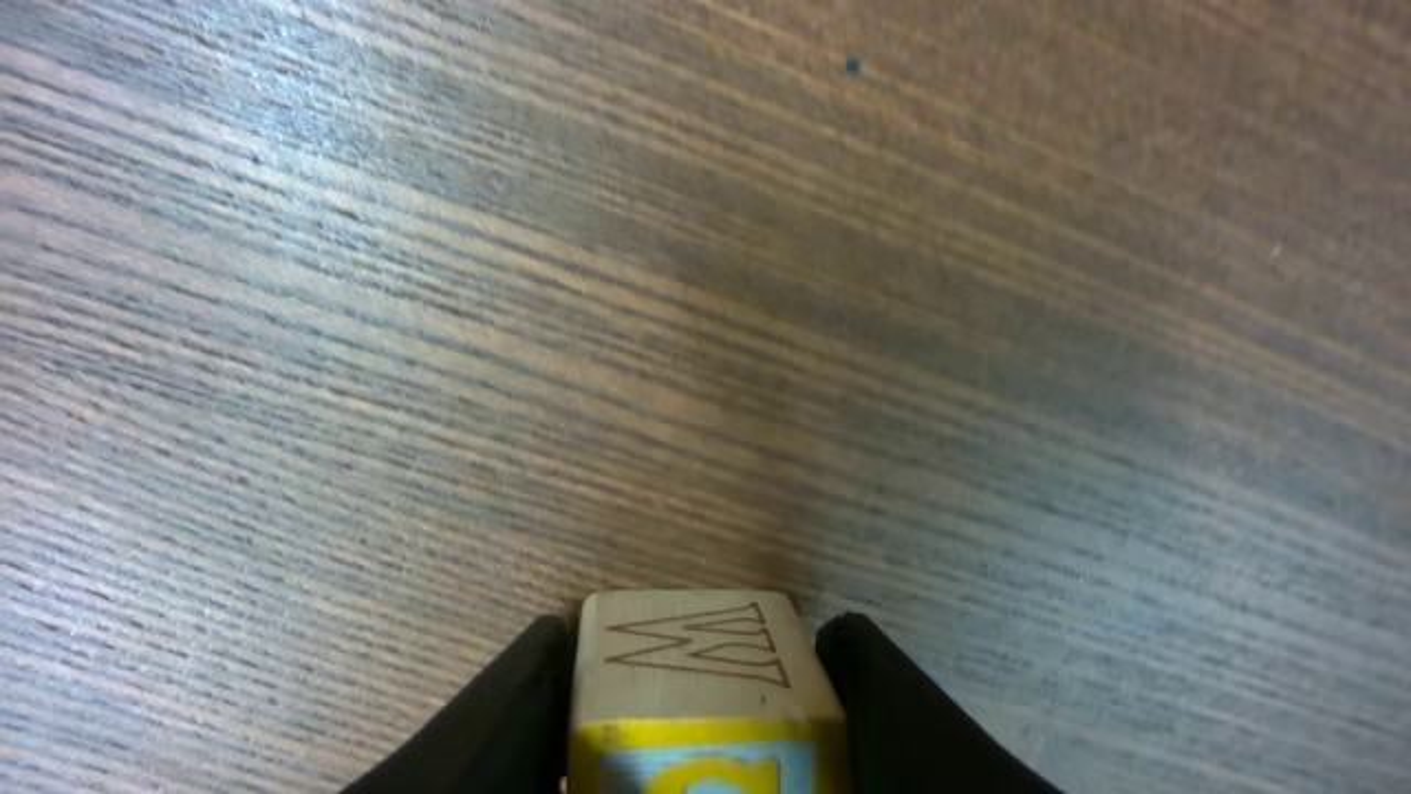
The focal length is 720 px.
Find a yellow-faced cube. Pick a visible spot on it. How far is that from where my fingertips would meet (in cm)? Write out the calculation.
Where the fingertips would meet: pixel (700, 652), depth ~ 9.5 cm
Yellow-faced cube: pixel (708, 706), depth ~ 7.3 cm
Forward = object depth - fingertip depth = 7.3 - 9.5 = -2.2 cm
Right of the fingertips ~ 0.1 cm
Down from the fingertips ~ -0.2 cm
Distance = sqrt(forward**2 + right**2 + down**2) = sqrt((-2.2)**2 + 0.1**2 + (-0.2)**2) = 2.2 cm
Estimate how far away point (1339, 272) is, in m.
0.107
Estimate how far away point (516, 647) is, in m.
0.082
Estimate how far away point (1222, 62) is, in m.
0.100
